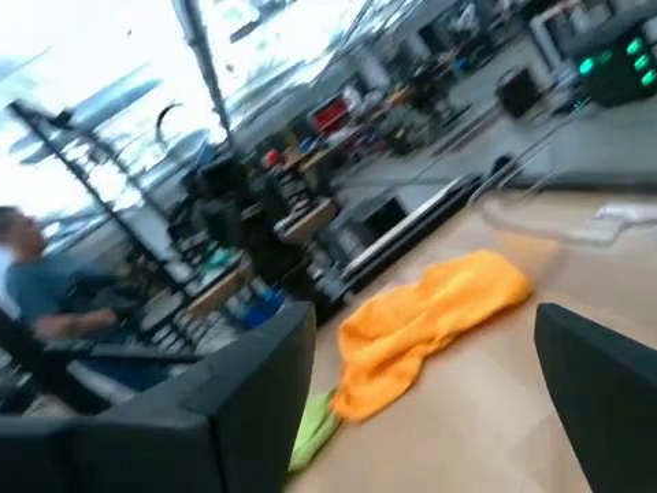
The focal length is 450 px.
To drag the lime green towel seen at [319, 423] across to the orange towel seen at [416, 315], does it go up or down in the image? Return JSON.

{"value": "up"}

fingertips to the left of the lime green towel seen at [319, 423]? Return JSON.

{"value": false}

